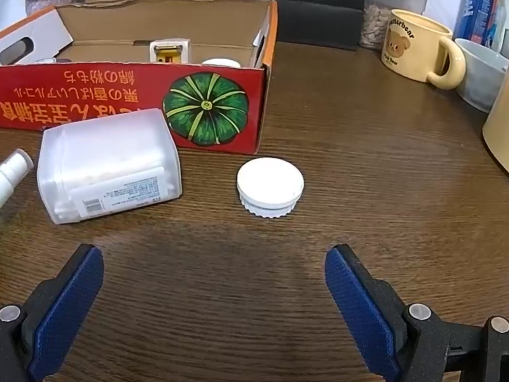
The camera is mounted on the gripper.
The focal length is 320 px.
**Question:** To push the box at 99,74 off the farther of the photo's left and right edges, which side of it do I poke, right or left?
**Answer:** left

**Question:** Rotate the picture so its right edge becomes the top. Is the bear mug at 420,45 now below or above the round white lid at 267,182?
**Answer:** above

**Question:** Suppose the bear mug at 420,45 leans over sideways onto the round white lid at 267,182. Which side of the bear mug at 420,45 should be propped, right or left, camera's view?
**Answer:** left

**Question:** Cutting a taut straight cable from the camera to each object, which object, the bear mug at 420,45 or the round white lid at 267,182, gets the shorter cable?
**Answer:** the round white lid

